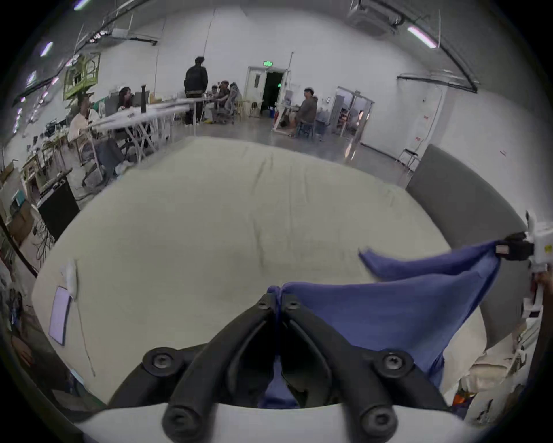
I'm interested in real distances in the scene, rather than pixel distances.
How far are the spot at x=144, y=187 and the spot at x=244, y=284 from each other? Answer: ~579 millimeters
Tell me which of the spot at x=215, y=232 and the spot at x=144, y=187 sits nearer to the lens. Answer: the spot at x=215, y=232
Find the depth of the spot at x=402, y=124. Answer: ~5110 millimeters
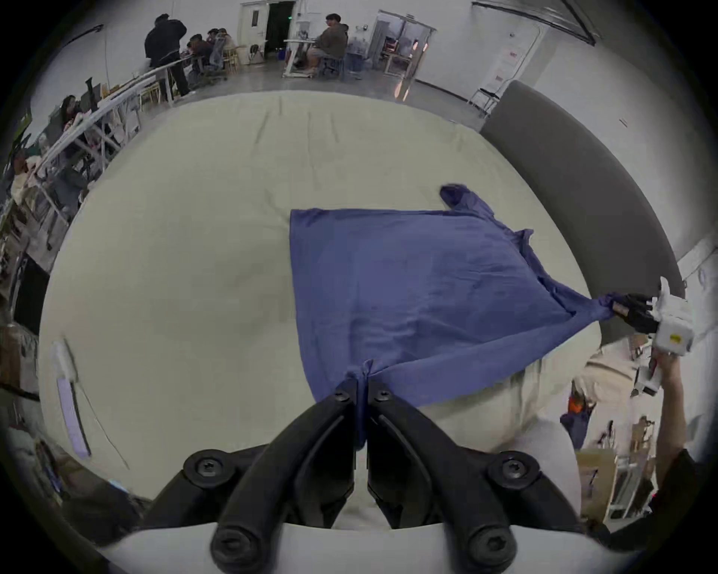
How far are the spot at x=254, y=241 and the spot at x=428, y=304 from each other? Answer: ~307 millimeters
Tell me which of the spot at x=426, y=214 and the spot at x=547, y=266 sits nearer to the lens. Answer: the spot at x=426, y=214
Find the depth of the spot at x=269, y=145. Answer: ~464 millimeters
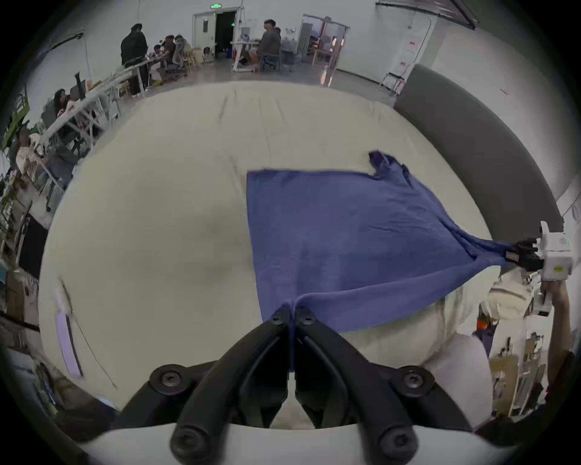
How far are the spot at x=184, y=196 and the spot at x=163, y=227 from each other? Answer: ~82 millimeters
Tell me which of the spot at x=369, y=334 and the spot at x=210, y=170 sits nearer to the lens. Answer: the spot at x=369, y=334
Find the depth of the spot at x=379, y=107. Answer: ~925 millimeters
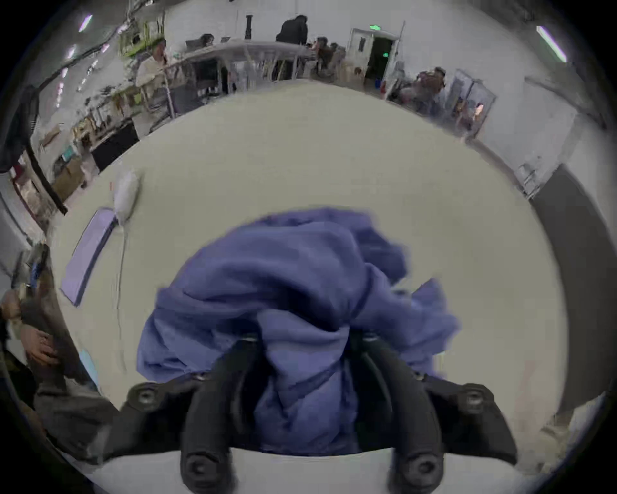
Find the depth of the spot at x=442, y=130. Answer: ~718 millimeters
